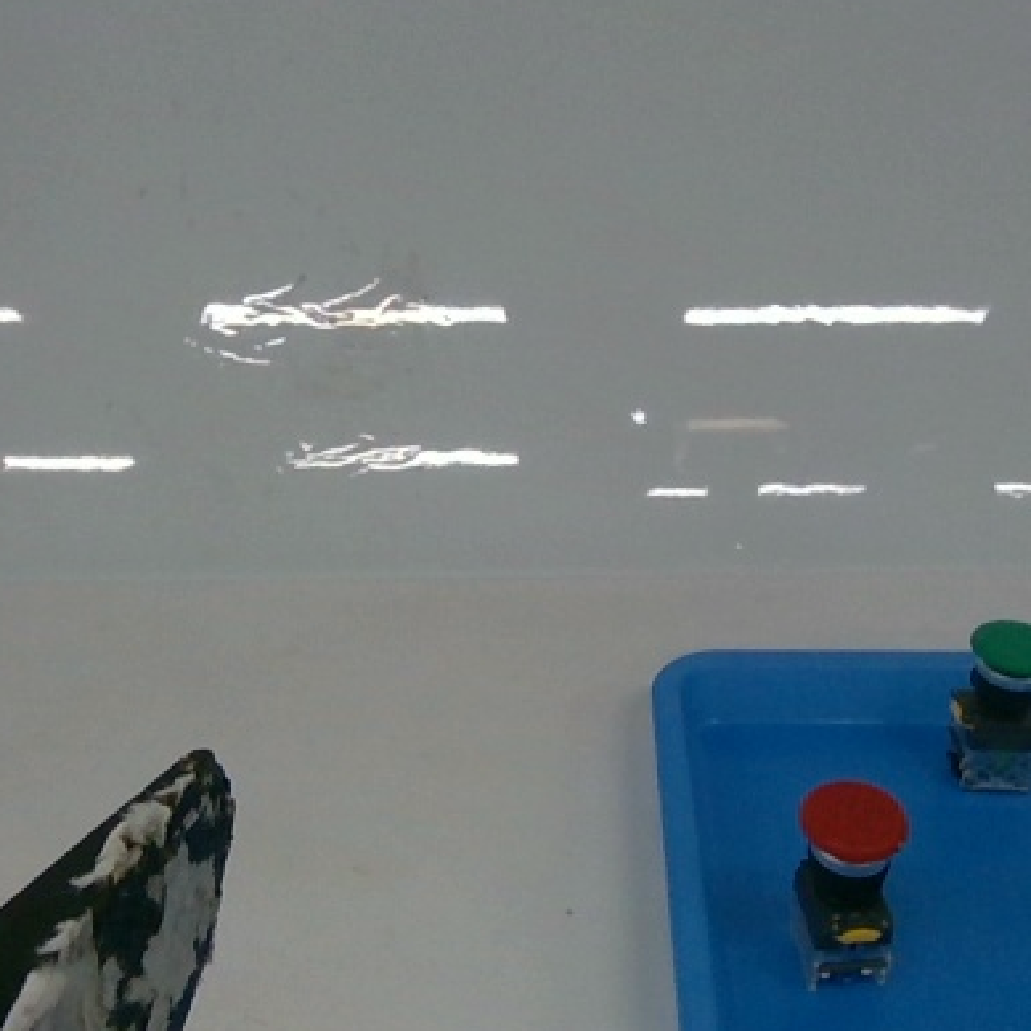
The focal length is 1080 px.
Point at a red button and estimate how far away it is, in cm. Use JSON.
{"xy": [857, 822], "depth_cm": 37.2}
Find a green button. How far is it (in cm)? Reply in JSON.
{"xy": [1008, 648], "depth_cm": 46.4}
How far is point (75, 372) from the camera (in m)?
0.660
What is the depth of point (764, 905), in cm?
42.8
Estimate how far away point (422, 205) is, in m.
0.656
